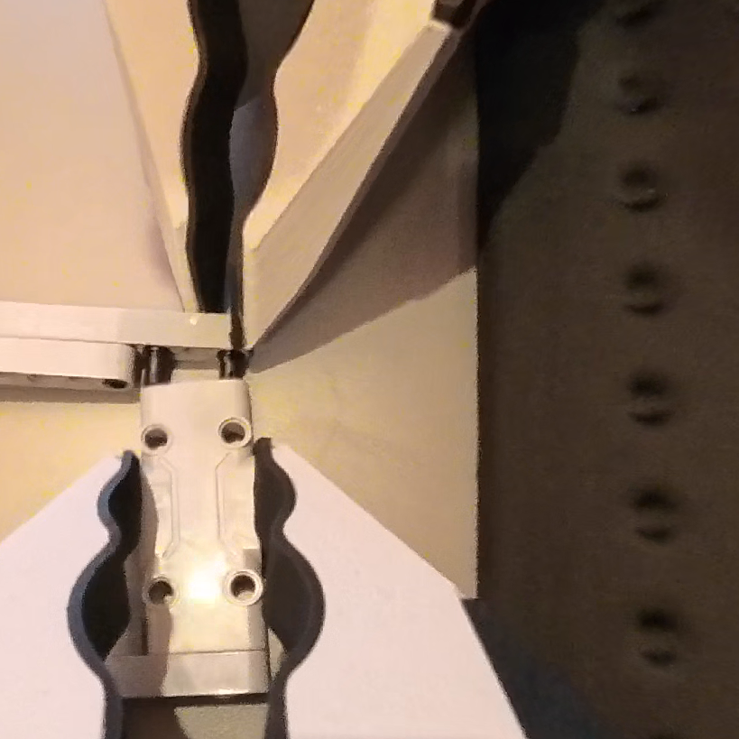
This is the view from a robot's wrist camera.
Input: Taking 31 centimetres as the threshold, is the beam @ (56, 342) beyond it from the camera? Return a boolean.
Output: False
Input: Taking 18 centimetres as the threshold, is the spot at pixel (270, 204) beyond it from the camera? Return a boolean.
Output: False
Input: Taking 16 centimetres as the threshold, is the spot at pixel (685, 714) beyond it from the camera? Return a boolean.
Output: False
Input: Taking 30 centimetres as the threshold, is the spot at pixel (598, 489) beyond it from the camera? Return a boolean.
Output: False
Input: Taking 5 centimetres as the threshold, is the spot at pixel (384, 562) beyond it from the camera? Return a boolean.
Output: True
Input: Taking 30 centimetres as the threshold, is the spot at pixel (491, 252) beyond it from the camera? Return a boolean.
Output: False
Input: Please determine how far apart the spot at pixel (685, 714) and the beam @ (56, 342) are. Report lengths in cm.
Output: 13.7 centimetres
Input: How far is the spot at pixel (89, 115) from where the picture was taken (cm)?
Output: 18.3 centimetres
